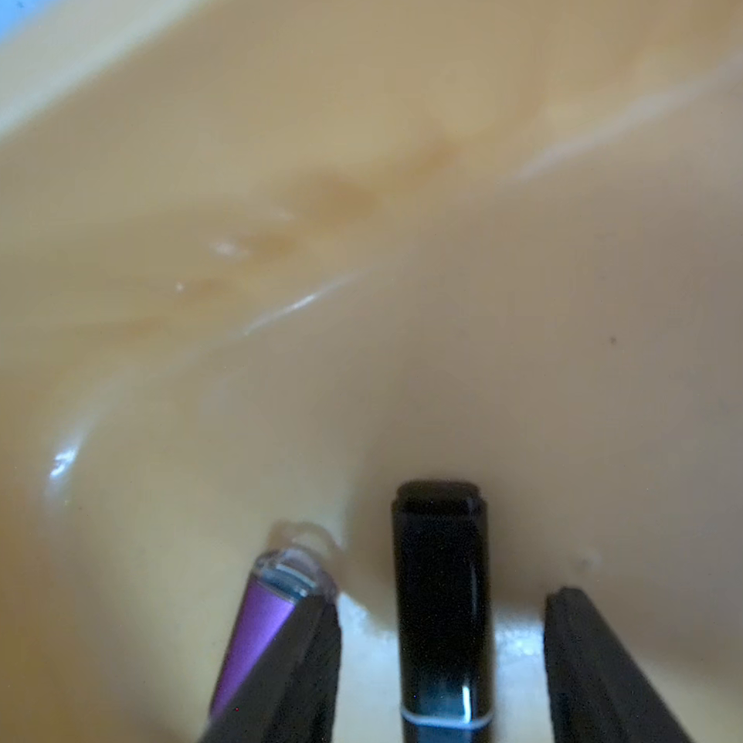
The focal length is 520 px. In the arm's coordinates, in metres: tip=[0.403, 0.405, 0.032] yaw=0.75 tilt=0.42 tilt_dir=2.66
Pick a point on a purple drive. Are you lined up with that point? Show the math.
Purple drive: pixel (288, 574)
Spot straight below the gripper: (440, 622)
Gap right in the image: about -0.030 m
Gap up in the image: about 0.005 m
Image right, in the arm's axes = (cos(yaw), sin(yaw)) = (cos(0.75), sin(0.75)) = (0.732, 0.682)
Image up, in the arm's axes = (-sin(yaw), cos(yaw)) = (-0.682, 0.732)
Move = gap right * image right + gap up * image up = -0.030 * (0.732, 0.682) + 0.005 * (-0.682, 0.732) = (-0.025, -0.017) m
Target = tip + move = (0.403, 0.405) + (-0.025, -0.017) = (0.378, 0.388) m
Length of the move = sqrt((-0.025)^2 + (-0.017)^2) = 0.030 m
Lined up (within 0.02 m)? 0.030 >= 0.02, so no
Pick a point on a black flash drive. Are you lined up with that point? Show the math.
Black flash drive: pixel (442, 590)
Spot straight below the gripper: (440, 622)
Gap right in the image: about 0.001 m
Gap up in the image: about 0.006 m
Image right, in the arm's axes = (cos(yaw), sin(yaw)) = (cos(0.75), sin(0.75)) = (0.732, 0.682)
Image up, in the arm's axes = (-sin(yaw), cos(yaw)) = (-0.682, 0.732)
Move = gap right * image right + gap up * image up = 0.001 * (0.732, 0.682) + 0.006 * (-0.682, 0.732) = (-0.003, 0.005) m
Target = tip + move = (0.403, 0.405) + (-0.003, 0.005) = (0.400, 0.410) m
Length of the move = sqrt((-0.003)^2 + 0.005^2) = 0.006 m
Lined up (within 0.02 m)? 0.006 < 0.02, so yes
